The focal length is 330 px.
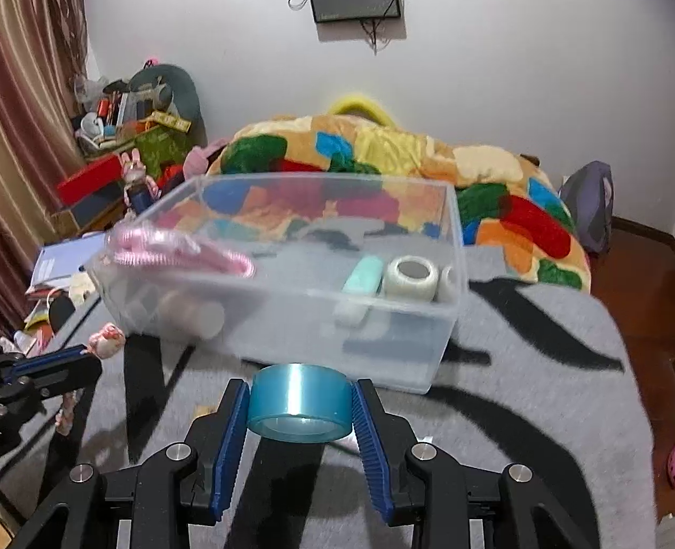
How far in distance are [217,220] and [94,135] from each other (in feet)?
5.974

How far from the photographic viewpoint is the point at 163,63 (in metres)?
1.431

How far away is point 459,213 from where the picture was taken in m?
0.660

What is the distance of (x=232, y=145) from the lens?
0.732 meters

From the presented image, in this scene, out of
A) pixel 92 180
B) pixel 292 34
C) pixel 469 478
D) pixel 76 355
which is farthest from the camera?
pixel 292 34

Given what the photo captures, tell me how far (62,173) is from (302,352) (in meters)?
1.915

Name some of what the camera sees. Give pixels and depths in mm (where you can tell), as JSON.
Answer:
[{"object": "blue tape roll", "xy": [300, 401], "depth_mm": 100}, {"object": "clear bin", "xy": [459, 253]}, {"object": "mint tube", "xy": [364, 275], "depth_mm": 260}, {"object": "pink spiral cord", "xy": [176, 253]}, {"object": "grey blanket", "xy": [517, 435], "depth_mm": 157}, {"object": "white tape roll", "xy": [412, 275], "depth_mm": 250}]

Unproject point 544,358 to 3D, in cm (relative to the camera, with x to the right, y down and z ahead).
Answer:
(15.1, 5.5, 19.8)

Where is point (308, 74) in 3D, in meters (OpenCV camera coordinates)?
(-0.112, -1.014, 1.443)

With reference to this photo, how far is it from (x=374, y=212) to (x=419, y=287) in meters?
0.090

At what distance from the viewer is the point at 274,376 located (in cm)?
10.6

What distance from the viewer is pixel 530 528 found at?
0.148 ft

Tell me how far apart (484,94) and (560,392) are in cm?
161.0

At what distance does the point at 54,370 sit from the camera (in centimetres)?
11.7

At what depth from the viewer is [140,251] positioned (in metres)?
0.177

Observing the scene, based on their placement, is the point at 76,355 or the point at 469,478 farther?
the point at 76,355

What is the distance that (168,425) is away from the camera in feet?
0.571

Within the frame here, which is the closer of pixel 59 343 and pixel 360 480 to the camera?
pixel 360 480
